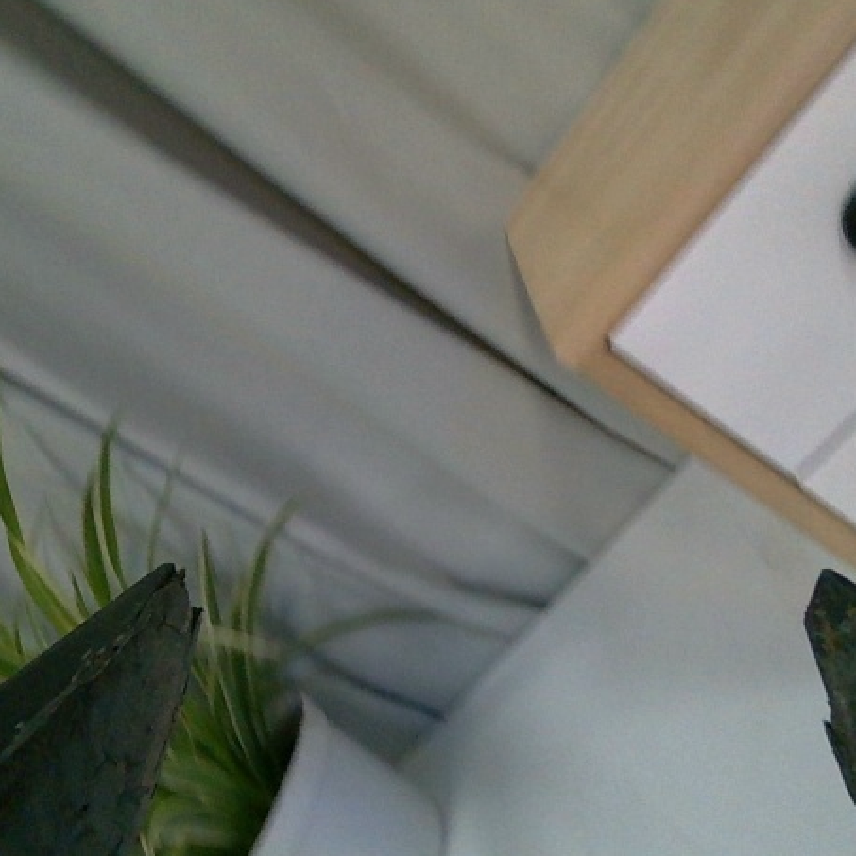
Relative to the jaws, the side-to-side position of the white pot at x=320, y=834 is 2.8 inches left.
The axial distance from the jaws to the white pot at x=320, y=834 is 7.8 inches.
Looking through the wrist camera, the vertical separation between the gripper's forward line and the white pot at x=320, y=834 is 14.6 inches down.
